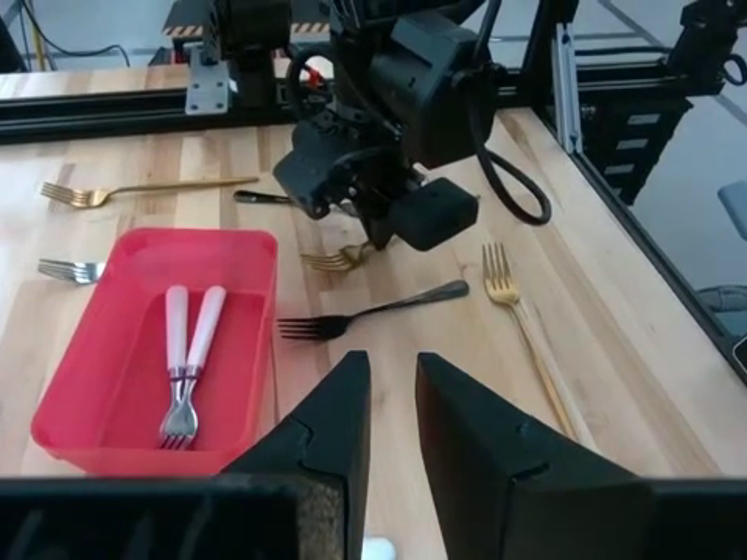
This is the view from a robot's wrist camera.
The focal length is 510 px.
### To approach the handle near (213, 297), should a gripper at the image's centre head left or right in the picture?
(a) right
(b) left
b

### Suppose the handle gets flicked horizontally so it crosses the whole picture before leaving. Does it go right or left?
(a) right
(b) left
a

